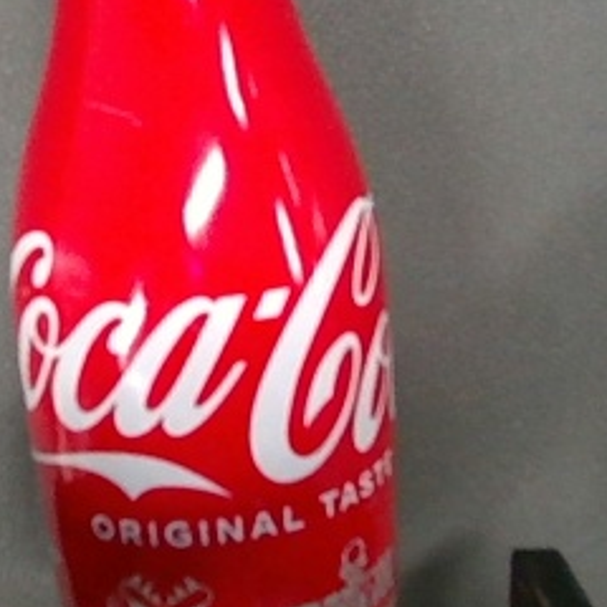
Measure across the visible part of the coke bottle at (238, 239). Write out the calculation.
True size ≈ 4.7 cm
Opposite edges: (10, 261), (378, 227)
Apparent size = √((378 − 10)² + (261 − 227)²) = 370 px
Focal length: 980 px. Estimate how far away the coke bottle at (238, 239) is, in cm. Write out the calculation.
Distance from the camera = focal length × true size ÷ apparent size = 980 × 4.7 ÷ 370 = 12.4 cm
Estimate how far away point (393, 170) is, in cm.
16.3
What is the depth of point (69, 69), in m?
0.12
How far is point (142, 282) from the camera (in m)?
0.11
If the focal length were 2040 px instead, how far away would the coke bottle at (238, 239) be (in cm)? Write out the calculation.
Distance from the camera = focal length × true size ÷ apparent size = 2040 × 4.7 ÷ 370 = 25.9 cm
